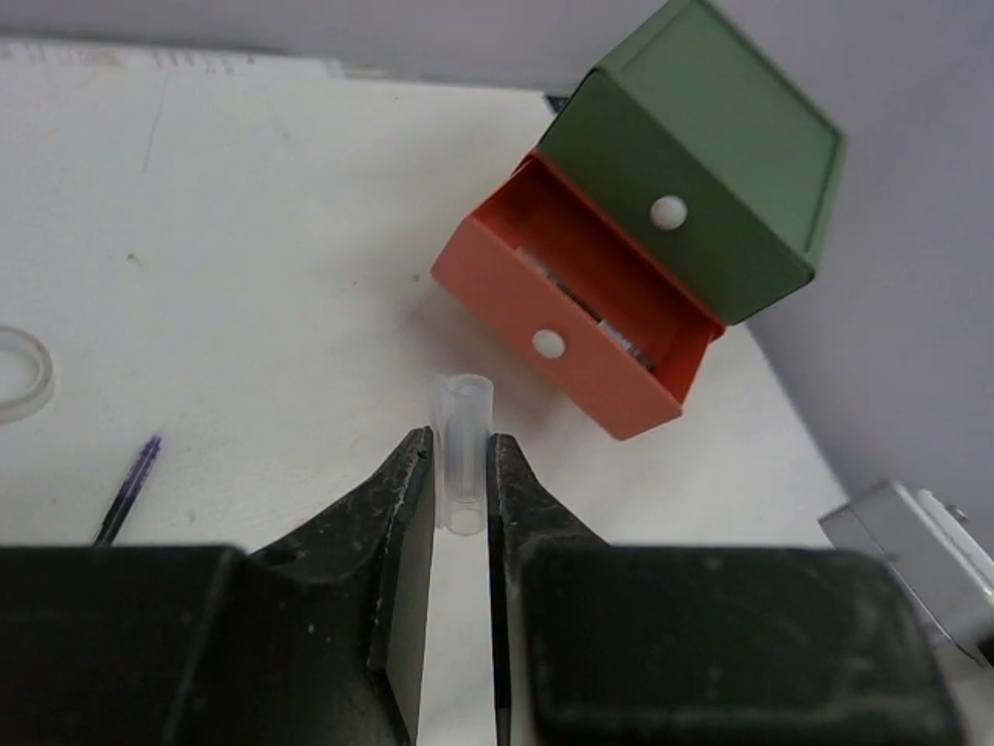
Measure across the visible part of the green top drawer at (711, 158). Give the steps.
Actual size: about 18.0 cm
Opposite edges: (605, 60), (818, 257)
Size in pixels = sqrt((818 - 605)^2 + (257 - 60)^2) = 290 px
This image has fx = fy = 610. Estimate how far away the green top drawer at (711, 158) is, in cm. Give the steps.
Distance from the camera = focal length * actual size / size in pixels = 610 * 18.0 / 290 = 37.9 cm
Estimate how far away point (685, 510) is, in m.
0.545
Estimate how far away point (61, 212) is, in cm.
39.2
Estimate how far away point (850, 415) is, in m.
0.697
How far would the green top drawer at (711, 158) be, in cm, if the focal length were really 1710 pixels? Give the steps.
Distance from the camera = focal length * actual size / size in pixels = 1710 * 18.0 / 290 = 106.1 cm
